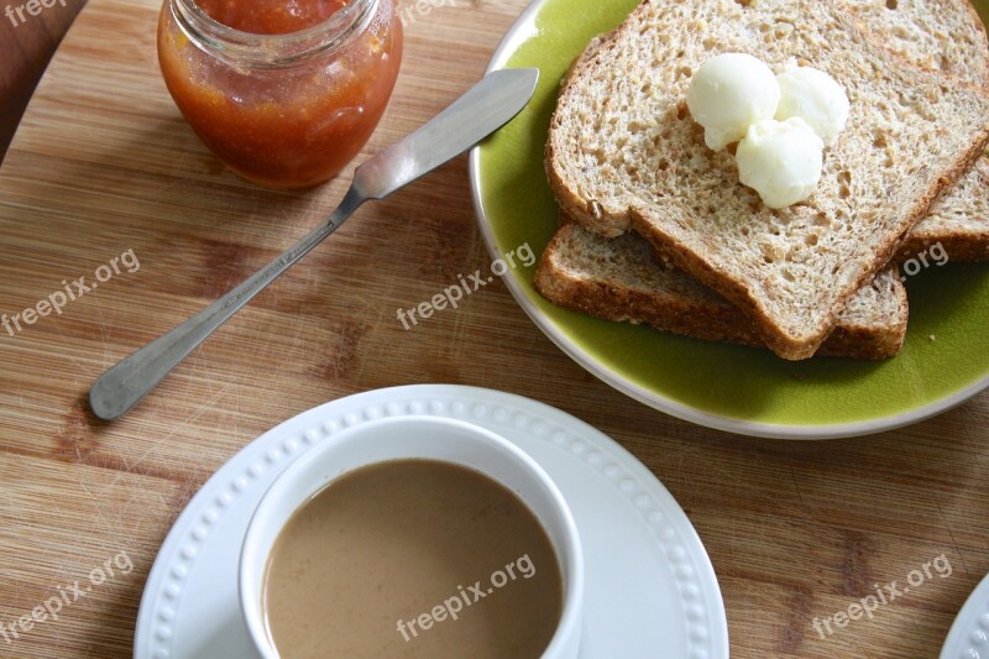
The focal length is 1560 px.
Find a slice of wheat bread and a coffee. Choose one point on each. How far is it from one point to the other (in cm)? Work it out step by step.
Slice of wheat bread: at (695, 304), depth ~ 46.8 cm
Coffee: at (413, 569), depth ~ 39.4 cm
Gap in the image plane ~ 10.5 cm
Depth gap = 46.8 - 39.4 = 7.4 cm
Total distance = sqrt(gap in the image plane**2 + depth gap**2) = sqrt(10.5**2 + 7.4**2) = 12.8 cm
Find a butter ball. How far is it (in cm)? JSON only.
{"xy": [732, 97], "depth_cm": 46.7}
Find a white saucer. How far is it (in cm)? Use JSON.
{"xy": [574, 454], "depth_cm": 43.9}
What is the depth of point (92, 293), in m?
0.496
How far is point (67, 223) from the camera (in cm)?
50.9
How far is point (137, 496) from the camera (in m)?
0.459
